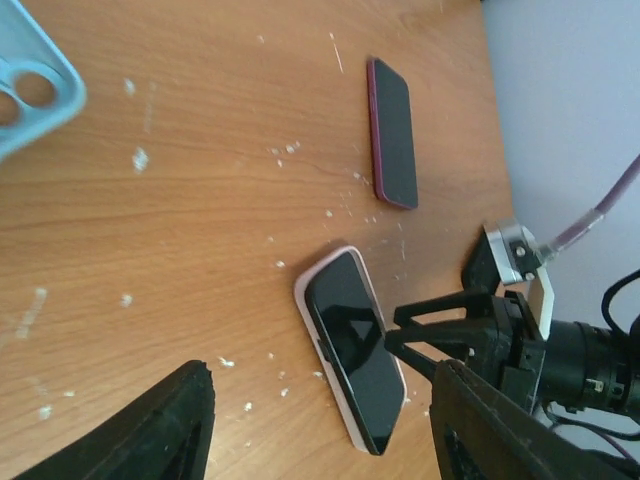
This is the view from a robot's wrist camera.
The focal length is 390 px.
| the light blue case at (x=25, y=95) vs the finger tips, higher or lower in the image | higher |
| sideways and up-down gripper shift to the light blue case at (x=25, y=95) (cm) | left 13 / up 6 |
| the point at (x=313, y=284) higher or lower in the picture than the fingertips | higher |
